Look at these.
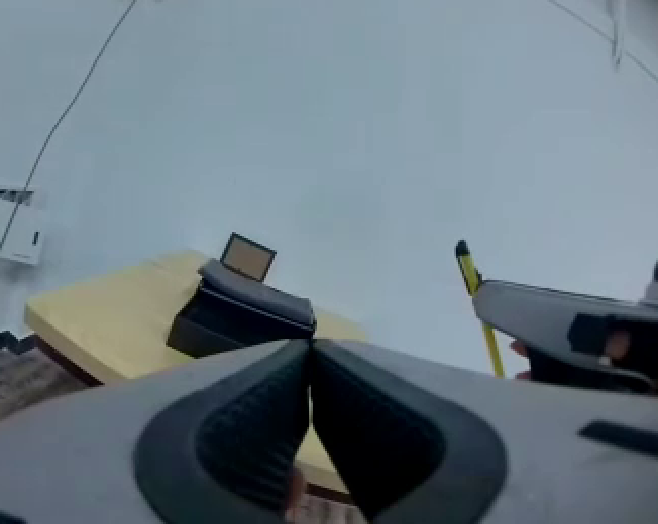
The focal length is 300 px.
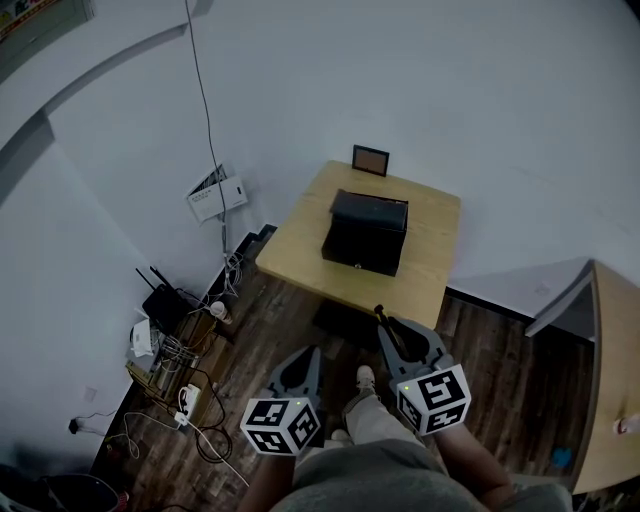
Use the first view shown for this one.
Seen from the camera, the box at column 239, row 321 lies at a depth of 0.59 m.
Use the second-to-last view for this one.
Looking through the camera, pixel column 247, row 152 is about 0.87 m away.
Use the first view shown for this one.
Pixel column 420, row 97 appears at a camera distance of 0.85 m.
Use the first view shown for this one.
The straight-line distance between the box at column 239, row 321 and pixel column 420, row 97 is 0.83 m.
